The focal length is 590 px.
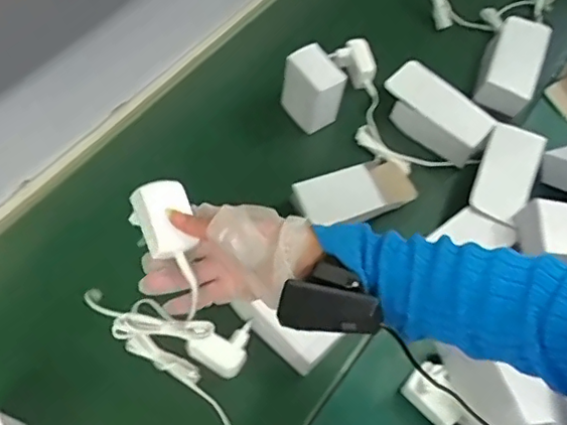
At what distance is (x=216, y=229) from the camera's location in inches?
17.61

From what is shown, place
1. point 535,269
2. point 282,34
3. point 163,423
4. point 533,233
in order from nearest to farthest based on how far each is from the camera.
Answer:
point 535,269 → point 533,233 → point 163,423 → point 282,34

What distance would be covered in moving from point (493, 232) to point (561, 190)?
0.125 meters

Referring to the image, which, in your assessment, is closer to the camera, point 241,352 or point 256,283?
point 256,283

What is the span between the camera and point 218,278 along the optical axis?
49.1 centimetres

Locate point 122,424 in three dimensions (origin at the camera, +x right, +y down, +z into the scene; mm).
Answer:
(-200, 263, 732)

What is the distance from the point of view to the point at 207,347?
23.57 inches

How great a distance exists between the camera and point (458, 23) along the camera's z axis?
895 millimetres

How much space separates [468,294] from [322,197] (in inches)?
11.91

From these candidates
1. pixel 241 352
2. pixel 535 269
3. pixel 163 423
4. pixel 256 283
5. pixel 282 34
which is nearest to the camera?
pixel 535 269

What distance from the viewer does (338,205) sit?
26.73 inches

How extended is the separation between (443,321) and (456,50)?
621 mm

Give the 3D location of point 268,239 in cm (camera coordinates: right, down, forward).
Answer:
(-1.1, 2.0, 44.5)

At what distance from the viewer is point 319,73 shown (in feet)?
2.340

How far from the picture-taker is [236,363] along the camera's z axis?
23.43 inches

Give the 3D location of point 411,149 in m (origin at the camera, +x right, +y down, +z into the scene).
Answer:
(0.171, -0.084, 0.787)

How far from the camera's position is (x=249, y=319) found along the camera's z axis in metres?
0.635

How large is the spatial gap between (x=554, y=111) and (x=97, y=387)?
2.354 feet

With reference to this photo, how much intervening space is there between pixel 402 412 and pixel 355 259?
0.850ft

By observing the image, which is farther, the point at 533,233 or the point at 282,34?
the point at 282,34

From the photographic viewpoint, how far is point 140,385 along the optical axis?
0.751 meters

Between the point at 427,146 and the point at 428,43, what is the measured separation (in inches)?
9.16

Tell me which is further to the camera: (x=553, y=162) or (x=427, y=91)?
(x=427, y=91)
